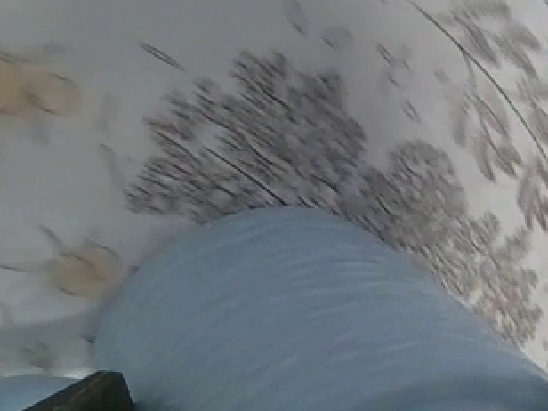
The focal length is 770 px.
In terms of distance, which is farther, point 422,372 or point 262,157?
point 262,157

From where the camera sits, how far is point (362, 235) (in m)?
0.194

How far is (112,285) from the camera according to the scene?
0.191 m

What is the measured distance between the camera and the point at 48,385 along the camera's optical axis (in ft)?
0.591

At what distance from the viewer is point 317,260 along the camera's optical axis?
169 millimetres

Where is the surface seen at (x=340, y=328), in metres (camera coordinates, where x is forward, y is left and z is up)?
(0.143, -0.013, -0.023)

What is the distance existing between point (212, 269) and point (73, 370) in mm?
52

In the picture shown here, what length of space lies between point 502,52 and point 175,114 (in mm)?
88

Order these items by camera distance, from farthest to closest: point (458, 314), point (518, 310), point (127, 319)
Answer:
1. point (518, 310)
2. point (127, 319)
3. point (458, 314)

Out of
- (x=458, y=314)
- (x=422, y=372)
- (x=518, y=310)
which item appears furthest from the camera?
(x=518, y=310)

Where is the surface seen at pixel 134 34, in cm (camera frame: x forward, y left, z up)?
(16.8, 2.8, 3.5)

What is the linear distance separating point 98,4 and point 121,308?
0.068 metres

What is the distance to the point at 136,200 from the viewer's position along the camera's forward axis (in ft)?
0.604

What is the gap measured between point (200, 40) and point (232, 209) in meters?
0.042

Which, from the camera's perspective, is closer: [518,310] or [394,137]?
[394,137]

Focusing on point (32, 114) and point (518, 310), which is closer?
point (32, 114)

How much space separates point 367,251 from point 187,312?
4.4 cm

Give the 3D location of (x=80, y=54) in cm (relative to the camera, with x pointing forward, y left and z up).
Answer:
(16.6, 3.9, 3.0)

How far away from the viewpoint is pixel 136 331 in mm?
174

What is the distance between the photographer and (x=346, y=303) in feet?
0.495

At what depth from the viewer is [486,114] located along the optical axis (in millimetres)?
208

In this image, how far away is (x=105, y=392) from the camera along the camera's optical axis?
13.6 cm

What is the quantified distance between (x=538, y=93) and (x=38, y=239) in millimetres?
136
